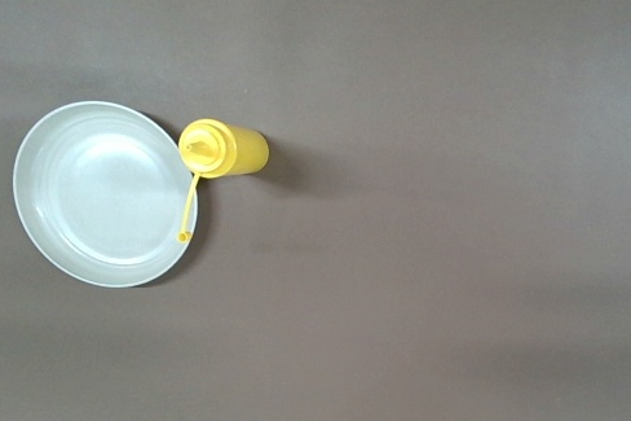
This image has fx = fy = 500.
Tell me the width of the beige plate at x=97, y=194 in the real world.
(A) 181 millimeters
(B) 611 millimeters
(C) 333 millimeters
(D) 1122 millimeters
A
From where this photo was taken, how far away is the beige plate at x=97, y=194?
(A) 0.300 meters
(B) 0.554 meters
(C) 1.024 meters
B
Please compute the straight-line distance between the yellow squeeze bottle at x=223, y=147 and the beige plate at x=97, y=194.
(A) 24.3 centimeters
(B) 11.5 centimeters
A
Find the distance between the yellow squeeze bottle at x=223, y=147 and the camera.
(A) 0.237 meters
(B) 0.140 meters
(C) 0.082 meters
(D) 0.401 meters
D
